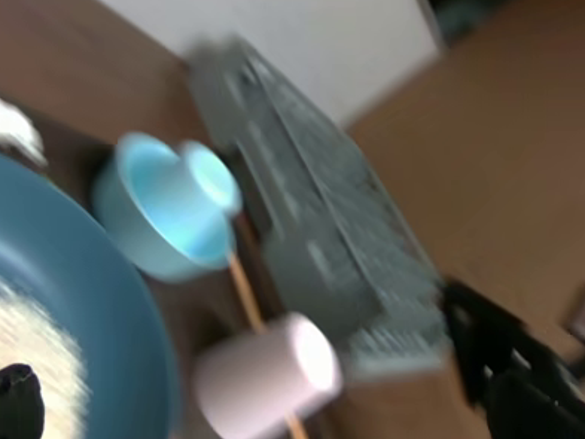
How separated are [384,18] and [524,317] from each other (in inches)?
24.78

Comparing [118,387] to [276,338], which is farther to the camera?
[276,338]

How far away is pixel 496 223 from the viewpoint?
99.9 cm

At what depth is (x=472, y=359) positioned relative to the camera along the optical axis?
33.8 centimetres

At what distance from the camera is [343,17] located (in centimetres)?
87.7

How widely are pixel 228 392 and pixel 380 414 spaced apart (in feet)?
1.07

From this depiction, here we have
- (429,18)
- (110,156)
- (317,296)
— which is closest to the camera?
(110,156)

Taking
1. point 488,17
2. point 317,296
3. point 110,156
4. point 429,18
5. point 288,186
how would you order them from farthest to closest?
point 488,17, point 429,18, point 288,186, point 317,296, point 110,156

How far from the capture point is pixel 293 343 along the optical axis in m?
0.33

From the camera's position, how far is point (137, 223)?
1.089 feet

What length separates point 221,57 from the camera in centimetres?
70.4

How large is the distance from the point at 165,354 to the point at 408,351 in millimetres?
519

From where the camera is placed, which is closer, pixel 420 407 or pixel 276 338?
pixel 276 338

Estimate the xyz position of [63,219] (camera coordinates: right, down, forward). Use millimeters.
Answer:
(-132, 0, 270)

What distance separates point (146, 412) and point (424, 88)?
40.43 inches

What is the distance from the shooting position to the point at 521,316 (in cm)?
94.4

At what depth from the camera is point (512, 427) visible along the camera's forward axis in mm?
91

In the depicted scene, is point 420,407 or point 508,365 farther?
point 420,407

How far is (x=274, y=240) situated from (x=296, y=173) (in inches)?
3.43

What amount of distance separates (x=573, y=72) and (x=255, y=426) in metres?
0.97

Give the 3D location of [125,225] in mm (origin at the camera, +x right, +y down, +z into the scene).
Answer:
(-118, 4, 336)

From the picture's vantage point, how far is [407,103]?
1128 mm

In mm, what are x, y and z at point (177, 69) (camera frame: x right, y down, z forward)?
(-171, -223, 709)
